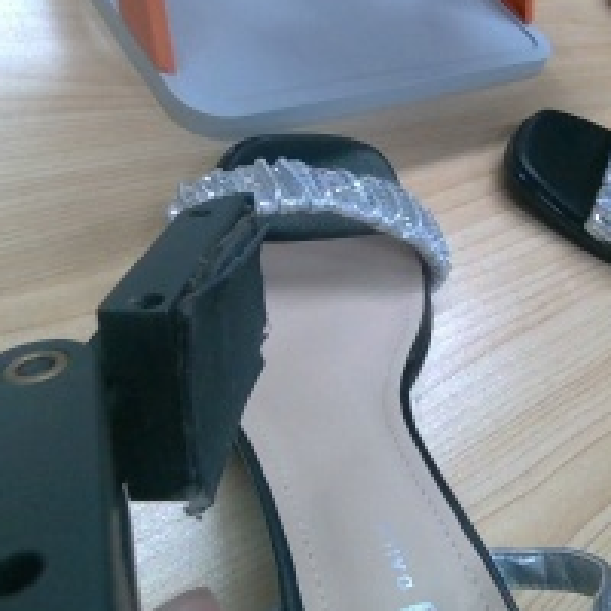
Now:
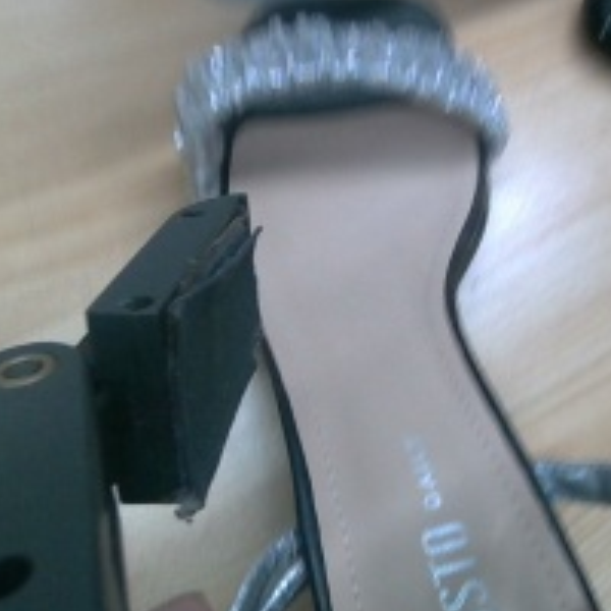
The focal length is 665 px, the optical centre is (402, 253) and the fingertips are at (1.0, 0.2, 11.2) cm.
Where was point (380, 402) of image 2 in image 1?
[352, 494]
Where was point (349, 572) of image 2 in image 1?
out of view
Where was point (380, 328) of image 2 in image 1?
[347, 429]
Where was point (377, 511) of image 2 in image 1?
[355, 592]
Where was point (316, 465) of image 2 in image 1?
[298, 550]
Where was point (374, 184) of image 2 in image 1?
[335, 302]
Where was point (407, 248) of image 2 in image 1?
[367, 361]
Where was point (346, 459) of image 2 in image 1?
[325, 545]
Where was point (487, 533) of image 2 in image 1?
out of view
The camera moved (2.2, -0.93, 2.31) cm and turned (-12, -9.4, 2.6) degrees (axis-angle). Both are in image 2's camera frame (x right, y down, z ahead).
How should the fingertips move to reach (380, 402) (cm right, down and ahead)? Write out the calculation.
Match in image 1: (352, 494)
Lens distortion: small
Without the rotation = (352, 494) rotated by (12, 9.4, -2.6) degrees = (469, 345)
Parallax in x = 469 − 380 = 89 px
Pixels from centre = 469 − 402 = 67 px
Depth = (focal length × move right − pixels from centre × move ahead) / parallax = (665 × 2.2 − 67 × 2.31) / 89 = (1463 − 154.77) / 89 = 1308.23 / 89 = 14.7 cm
Right of the camera = (x − centre x) × depth / focal length = (380 − 402) × 14.7 / 665 = -0.5 cm
Down from the camera = (y − centre y) × depth / focal length = (402 − 253) × 14.7 / 665 = 3.3 cm
From the fingertips = (right, down, depth) − fingertips = (-0.5, 3.3, 14.7) − (1.0, 0.2, 11.2) = (-1.5, 3.1, 3.5) cm
Between the fingers? no
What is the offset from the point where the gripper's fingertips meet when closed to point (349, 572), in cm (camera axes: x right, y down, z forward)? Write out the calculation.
Match in image 1: out of view, so can't triangulate
Depth by eye ≈ 12.2 cm
Right of the camera = (x − centre x) × depth / focal length = (349 − 402) × 12.2 / 665 = -1.0 cm
Down from the camera = (y − centre y) × depth / focal length = (572 − 253) × 12.2 / 665 = 5.9 cm
From the fingertips = (right, down, depth) − fingertips = (-1.0, 5.9, 12.2) − (1.0, 0.2, 11.2) = (-2.0, 5.7, 1.0) cm
Between the fingers? no
